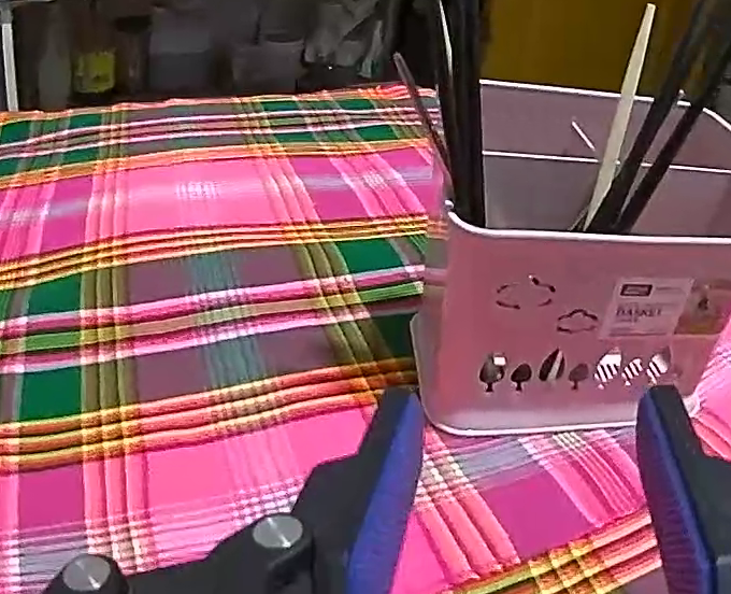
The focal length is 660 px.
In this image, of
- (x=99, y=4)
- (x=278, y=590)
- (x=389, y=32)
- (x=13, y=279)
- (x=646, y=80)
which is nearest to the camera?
(x=278, y=590)

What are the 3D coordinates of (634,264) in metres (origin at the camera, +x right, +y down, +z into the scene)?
(0.110, -0.013, 0.255)

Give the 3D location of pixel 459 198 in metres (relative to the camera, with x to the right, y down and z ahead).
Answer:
(0.037, -0.039, 0.257)

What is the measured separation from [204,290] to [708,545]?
34.3cm

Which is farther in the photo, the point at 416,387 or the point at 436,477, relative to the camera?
the point at 416,387

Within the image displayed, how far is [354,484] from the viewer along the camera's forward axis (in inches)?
3.82

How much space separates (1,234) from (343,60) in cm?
138.2

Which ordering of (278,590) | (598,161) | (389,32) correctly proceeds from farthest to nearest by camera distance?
(389,32)
(598,161)
(278,590)

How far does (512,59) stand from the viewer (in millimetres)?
1604

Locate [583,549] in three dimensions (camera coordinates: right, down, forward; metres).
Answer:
(0.085, 0.106, 0.250)

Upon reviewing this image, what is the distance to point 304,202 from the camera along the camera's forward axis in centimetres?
47.5

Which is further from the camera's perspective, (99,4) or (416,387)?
(99,4)

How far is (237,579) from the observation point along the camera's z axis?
0.076m

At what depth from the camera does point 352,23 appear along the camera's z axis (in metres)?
1.592

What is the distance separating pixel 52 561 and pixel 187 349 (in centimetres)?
14.1

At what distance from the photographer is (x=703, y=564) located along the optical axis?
67 millimetres

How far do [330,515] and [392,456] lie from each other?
0.059 feet

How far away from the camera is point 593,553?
0.816 feet

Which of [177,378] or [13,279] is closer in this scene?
[177,378]

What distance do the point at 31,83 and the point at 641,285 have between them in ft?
4.917

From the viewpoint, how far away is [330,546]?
8.3 cm

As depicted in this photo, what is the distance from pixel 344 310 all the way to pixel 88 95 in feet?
4.464

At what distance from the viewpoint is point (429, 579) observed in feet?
0.785
